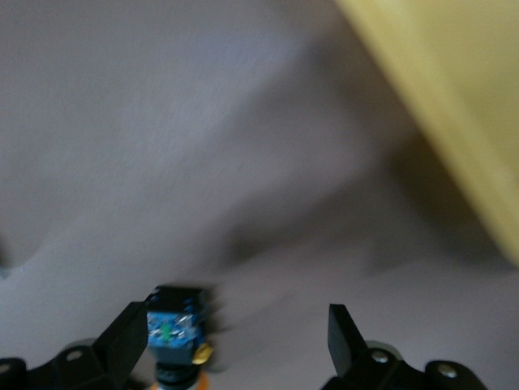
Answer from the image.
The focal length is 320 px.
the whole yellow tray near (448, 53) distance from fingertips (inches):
6.5
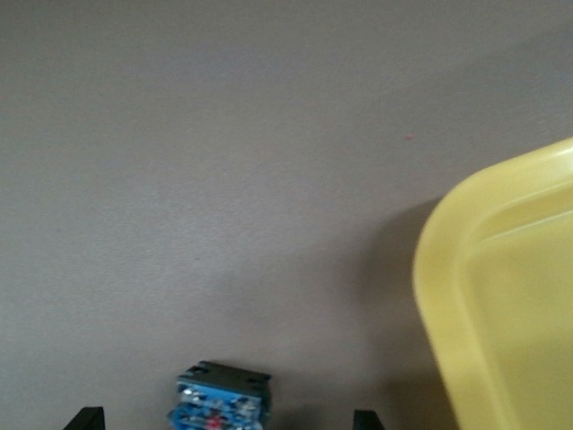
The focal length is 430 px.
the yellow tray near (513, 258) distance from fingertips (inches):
5.0
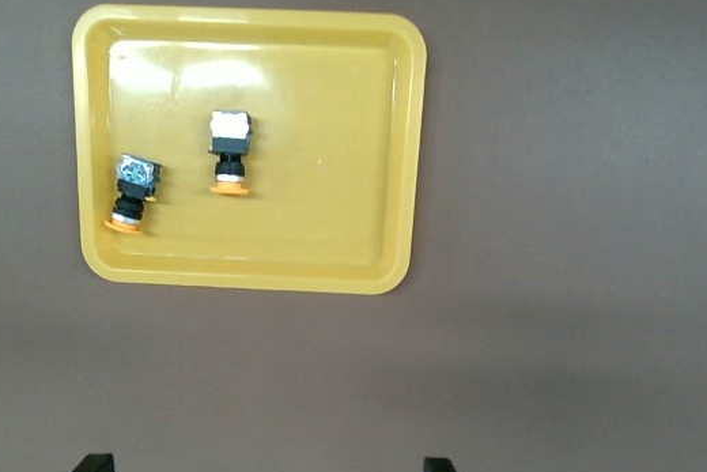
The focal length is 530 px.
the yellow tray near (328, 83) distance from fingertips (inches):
17.4
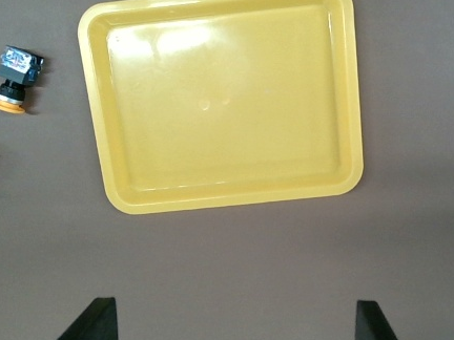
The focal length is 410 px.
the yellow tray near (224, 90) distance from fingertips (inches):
15.8
